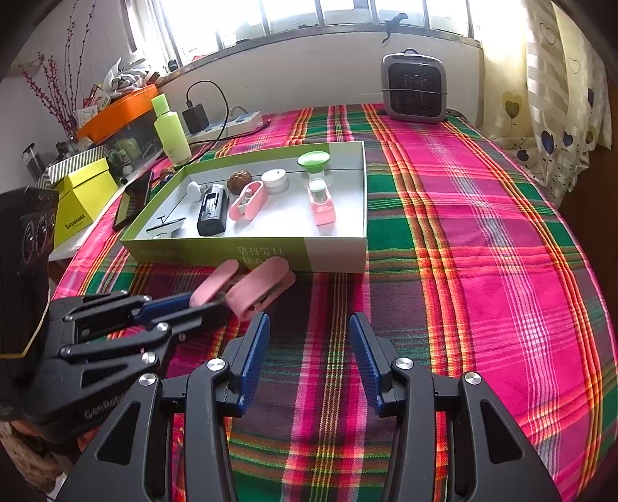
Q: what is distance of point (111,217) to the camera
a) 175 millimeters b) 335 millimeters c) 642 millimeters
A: b)
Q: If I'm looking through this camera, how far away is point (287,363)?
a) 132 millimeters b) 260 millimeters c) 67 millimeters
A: a)
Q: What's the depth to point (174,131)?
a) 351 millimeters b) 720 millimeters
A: a)
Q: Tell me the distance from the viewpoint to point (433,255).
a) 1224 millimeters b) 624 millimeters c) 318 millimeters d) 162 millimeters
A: d)
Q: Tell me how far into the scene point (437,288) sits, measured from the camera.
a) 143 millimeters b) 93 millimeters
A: a)
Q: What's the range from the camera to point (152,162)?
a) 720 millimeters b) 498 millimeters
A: b)
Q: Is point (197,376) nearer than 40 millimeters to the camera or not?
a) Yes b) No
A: b)
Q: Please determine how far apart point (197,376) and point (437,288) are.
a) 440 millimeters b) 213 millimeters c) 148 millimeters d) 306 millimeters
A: c)
